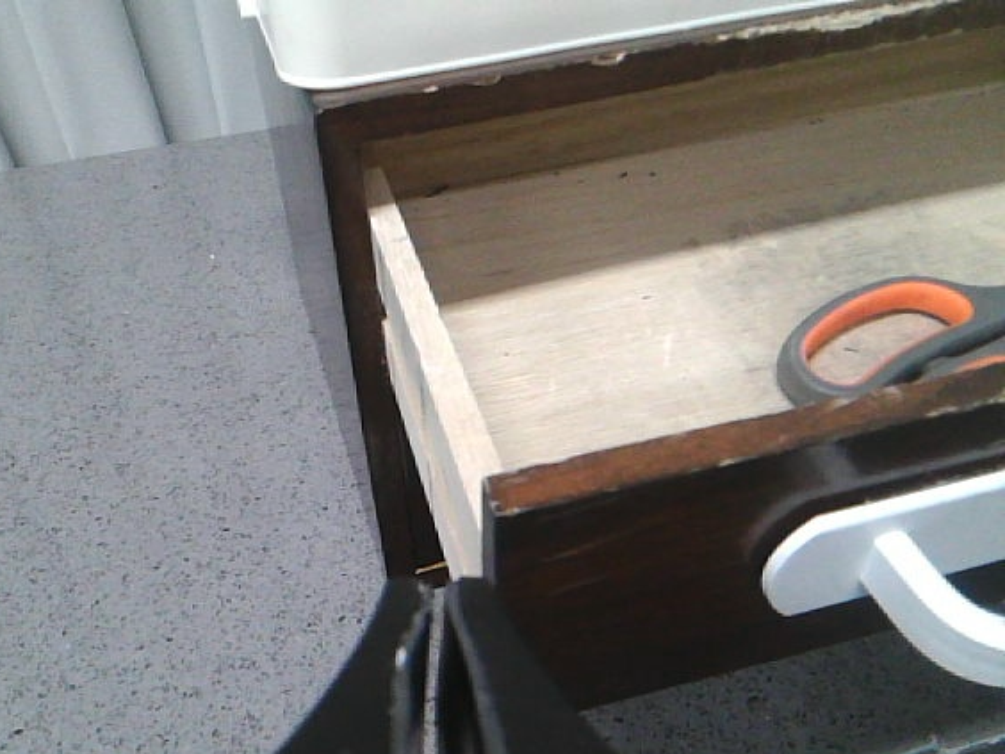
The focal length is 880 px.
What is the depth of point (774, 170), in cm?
33.7
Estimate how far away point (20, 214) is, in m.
0.663
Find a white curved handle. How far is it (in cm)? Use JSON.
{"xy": [959, 633], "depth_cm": 16.0}
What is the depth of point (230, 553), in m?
0.397
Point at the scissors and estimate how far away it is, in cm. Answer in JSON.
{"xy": [972, 311], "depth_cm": 26.9}
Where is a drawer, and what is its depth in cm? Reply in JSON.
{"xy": [599, 268], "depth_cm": 31.9}
